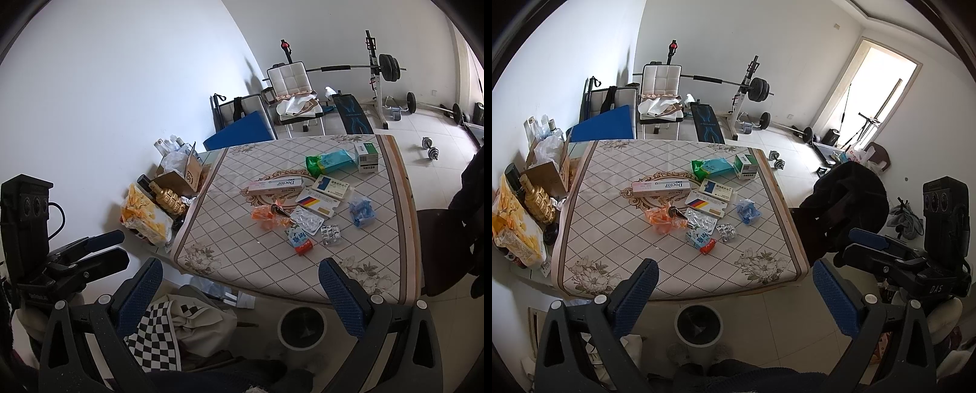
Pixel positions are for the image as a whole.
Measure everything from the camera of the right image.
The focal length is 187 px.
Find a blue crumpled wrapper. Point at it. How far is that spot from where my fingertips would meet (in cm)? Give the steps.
Where the fingertips would meet: at (735, 253), depth ≈ 13.1 cm
Blue crumpled wrapper: at (748, 211), depth ≈ 70.1 cm
Forward = object depth − fingertip depth = 70.1 − 13.1 = 57.0 cm
Right of the fingertips ≈ 4.7 cm
Down from the fingertips ≈ -1.3 cm
Straight-line distance = √(forward² + right² + down²) = √(57.0² + 4.7² + (-1.3)²) = 57.2 cm
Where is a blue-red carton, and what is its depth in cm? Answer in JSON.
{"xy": [701, 240], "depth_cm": 55.7}
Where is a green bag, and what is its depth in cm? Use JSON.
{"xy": [711, 167], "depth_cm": 74.3}
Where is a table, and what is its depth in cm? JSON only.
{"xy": [592, 242], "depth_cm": 45.2}
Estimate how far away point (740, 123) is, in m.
2.553
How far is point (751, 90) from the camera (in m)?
2.043
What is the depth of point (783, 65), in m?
2.038
